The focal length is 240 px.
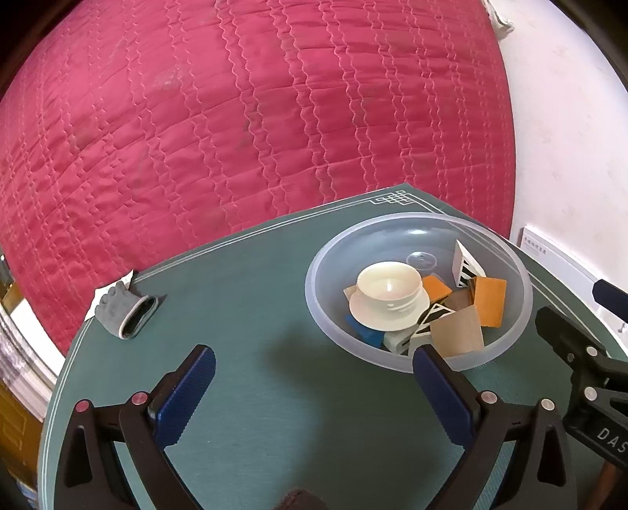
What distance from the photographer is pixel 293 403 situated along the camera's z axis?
0.550ft

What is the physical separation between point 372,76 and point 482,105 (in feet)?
1.112

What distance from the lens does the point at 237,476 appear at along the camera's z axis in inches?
4.79

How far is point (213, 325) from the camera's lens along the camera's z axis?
0.256 meters

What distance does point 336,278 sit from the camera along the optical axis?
10.15 inches

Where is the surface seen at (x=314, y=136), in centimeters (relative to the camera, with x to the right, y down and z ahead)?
(-0.2, -26.3, 40.5)

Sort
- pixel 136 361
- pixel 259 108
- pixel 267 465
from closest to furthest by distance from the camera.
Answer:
pixel 267 465 < pixel 136 361 < pixel 259 108

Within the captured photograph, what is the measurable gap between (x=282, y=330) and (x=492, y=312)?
0.194 metres

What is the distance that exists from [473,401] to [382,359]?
0.287 ft

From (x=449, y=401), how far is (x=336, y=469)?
10.1cm

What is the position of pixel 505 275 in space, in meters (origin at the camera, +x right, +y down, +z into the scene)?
(0.194, 0.000, 0.191)

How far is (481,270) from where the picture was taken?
0.206m

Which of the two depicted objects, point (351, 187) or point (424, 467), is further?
point (351, 187)

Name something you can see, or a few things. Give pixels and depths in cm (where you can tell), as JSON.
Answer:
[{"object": "dark green mat-covered table", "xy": [255, 353], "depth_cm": 21.5}, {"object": "cream threaded plastic cap", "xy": [391, 292], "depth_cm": 16.6}, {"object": "grey rolled glove", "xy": [126, 312]}, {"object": "quilted crimson cover", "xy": [255, 137], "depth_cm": 38.2}, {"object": "tan square tile", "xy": [457, 330], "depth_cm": 13.8}]

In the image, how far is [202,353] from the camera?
9.4 centimetres

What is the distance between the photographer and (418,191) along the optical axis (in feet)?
1.416

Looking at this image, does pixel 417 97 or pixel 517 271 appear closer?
pixel 517 271

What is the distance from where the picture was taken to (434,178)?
0.496 metres
